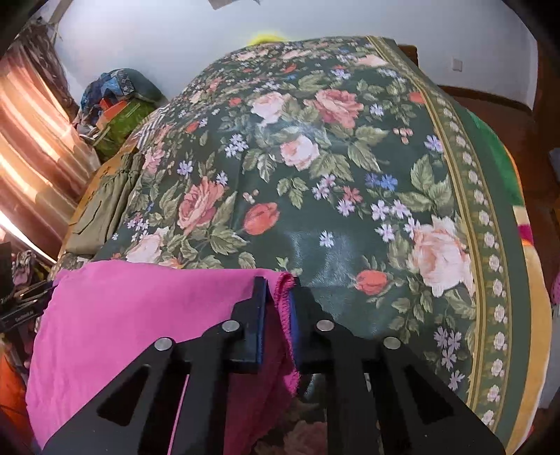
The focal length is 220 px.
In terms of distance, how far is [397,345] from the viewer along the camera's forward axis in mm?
62

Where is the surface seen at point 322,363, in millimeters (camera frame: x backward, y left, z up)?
(-64, -17, -46)

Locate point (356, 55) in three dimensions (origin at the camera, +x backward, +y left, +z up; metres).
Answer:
(-0.231, -0.128, 0.273)

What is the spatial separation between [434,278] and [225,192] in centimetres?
17.4

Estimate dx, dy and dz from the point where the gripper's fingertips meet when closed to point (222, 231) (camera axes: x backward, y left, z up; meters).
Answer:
(-0.041, 0.042, 0.037)

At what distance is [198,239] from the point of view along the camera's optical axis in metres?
0.179

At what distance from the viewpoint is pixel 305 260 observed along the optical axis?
0.448 ft

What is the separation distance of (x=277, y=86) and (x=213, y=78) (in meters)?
0.336

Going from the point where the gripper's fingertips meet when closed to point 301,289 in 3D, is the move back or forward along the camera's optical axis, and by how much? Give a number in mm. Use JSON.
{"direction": "back", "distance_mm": 27}

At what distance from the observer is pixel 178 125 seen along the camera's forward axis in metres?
0.268

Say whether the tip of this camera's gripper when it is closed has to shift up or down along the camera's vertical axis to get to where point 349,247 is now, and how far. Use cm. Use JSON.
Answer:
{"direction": "up", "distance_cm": 2.6}

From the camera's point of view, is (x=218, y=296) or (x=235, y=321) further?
(x=218, y=296)

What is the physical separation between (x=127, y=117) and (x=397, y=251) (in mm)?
1748

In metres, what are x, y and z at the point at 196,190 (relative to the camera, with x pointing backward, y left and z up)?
(-0.207, 0.079, 0.042)

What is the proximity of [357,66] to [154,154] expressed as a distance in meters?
0.312

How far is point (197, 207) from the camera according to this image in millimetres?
198

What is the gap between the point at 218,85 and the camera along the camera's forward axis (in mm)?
393

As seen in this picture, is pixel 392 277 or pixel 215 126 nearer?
pixel 392 277

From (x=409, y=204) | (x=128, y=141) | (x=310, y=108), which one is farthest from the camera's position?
(x=128, y=141)

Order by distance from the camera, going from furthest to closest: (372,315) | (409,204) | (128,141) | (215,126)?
(128,141)
(215,126)
(409,204)
(372,315)

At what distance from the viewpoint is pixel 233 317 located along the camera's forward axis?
8.5 centimetres

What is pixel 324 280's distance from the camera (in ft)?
0.414

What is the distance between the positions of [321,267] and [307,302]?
0.140 ft

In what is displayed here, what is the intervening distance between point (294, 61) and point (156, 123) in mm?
778

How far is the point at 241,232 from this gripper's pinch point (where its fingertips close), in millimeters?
55

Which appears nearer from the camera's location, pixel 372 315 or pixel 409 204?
pixel 372 315

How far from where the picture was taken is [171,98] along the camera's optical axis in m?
1.323
